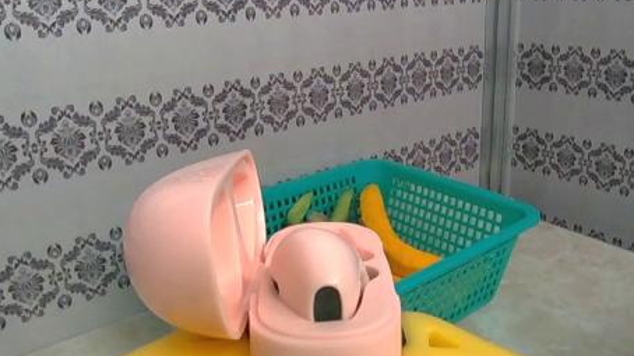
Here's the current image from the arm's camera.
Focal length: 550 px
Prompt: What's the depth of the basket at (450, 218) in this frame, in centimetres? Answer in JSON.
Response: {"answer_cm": 65}

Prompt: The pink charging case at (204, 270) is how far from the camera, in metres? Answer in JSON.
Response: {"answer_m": 0.06}

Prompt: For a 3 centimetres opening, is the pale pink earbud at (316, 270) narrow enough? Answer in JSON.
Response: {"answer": true}

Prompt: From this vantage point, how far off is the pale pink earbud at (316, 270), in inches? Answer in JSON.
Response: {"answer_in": 3}

